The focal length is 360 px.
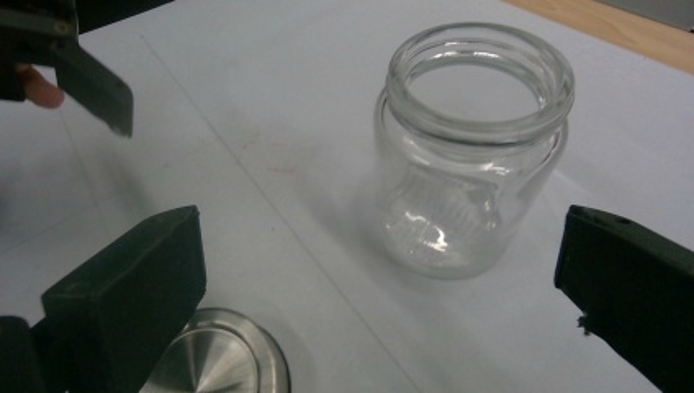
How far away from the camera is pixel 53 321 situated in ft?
0.178

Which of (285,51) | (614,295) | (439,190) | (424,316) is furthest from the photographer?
(285,51)

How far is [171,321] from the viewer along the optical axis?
0.240 feet

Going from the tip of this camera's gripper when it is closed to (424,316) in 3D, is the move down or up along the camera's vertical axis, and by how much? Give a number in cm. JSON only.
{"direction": "down", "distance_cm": 5.3}

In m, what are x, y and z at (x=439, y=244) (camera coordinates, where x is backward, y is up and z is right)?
(-0.197, -0.027, 0.052)

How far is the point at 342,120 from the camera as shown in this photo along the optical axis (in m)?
0.264

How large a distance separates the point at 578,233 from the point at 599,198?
0.154m

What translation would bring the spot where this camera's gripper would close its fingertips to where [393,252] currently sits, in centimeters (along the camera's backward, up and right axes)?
(-8.5, -2.5, 1.7)

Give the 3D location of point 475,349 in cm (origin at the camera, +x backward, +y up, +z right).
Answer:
(-16.4, -7.1, 6.0)

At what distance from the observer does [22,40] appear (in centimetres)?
14.1

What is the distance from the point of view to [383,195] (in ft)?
0.726

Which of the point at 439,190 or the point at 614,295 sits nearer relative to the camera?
the point at 614,295

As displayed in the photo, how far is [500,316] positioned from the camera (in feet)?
0.564

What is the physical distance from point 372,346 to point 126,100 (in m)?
0.154

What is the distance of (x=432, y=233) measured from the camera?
0.664 ft

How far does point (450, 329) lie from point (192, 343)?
0.120 metres

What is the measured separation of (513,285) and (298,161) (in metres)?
0.150

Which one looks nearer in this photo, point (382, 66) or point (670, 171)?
point (670, 171)

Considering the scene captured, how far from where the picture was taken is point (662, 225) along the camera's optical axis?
19.1 centimetres

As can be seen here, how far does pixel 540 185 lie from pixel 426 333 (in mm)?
115

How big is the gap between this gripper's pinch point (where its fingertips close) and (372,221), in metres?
0.099

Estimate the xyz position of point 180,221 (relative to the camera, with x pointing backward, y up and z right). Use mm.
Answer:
(-80, -6, -37)

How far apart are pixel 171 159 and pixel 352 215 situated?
141 millimetres

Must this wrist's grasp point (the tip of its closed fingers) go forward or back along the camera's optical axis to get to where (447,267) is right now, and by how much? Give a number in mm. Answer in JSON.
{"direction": "forward", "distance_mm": 77}

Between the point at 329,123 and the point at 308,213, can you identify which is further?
the point at 329,123

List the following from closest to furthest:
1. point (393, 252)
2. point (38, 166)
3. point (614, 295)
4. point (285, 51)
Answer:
point (614, 295)
point (393, 252)
point (38, 166)
point (285, 51)

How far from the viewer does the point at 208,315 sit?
0.543ft
